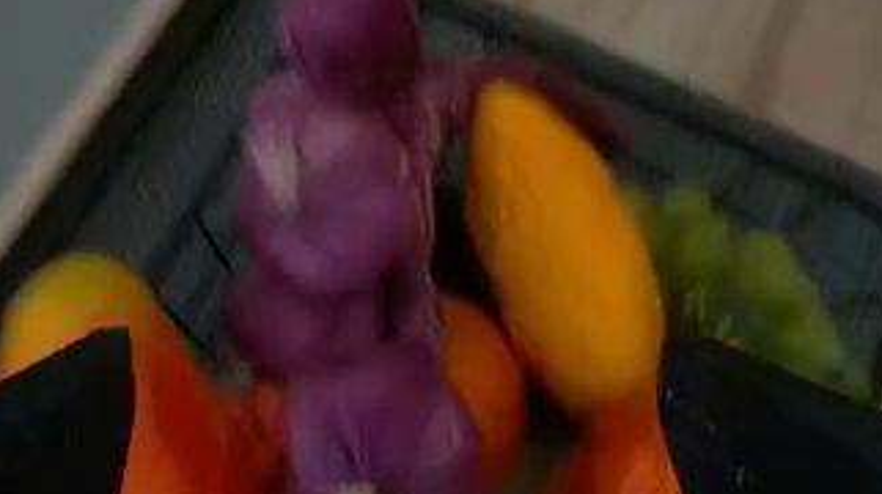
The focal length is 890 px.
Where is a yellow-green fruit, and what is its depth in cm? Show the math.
Position in the image: (556, 231)
Opposite edges: (487, 270), (630, 213)
Size in pixels = sqrt((630 - 487)^2 + (270 - 213)^2) = 154 px
Physical size ≈ 4.6 cm
Distance = focal length * physical size / size in pixels = 890 * 4.6 / 154 = 26.6 cm
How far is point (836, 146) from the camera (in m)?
0.433
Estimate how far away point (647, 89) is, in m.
0.437
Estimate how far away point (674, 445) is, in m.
0.105
